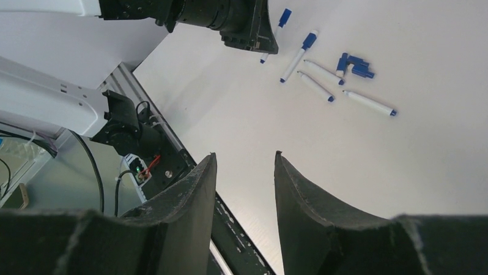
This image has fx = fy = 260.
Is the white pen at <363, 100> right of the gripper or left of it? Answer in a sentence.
The answer is right.
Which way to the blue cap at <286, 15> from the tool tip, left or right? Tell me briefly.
Right.
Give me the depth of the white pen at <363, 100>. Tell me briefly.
Close to 399 mm.
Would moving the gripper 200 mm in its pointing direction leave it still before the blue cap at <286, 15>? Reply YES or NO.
YES
